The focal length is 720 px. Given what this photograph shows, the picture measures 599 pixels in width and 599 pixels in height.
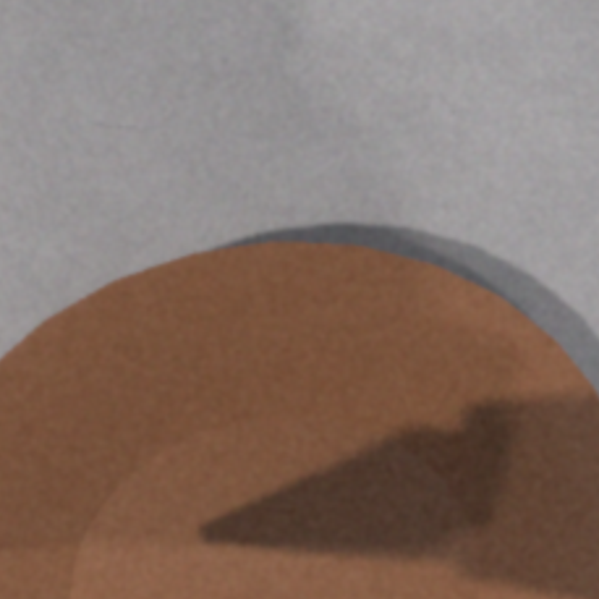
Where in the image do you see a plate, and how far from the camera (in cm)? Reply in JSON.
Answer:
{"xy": [268, 558], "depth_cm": 19.3}

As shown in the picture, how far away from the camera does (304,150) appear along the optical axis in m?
0.183

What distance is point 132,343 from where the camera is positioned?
16.7 cm

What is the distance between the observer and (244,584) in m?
0.193

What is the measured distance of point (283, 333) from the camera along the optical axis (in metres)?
0.175

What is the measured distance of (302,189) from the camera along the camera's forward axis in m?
0.184

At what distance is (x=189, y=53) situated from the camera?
0.176m

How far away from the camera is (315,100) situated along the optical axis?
182 millimetres
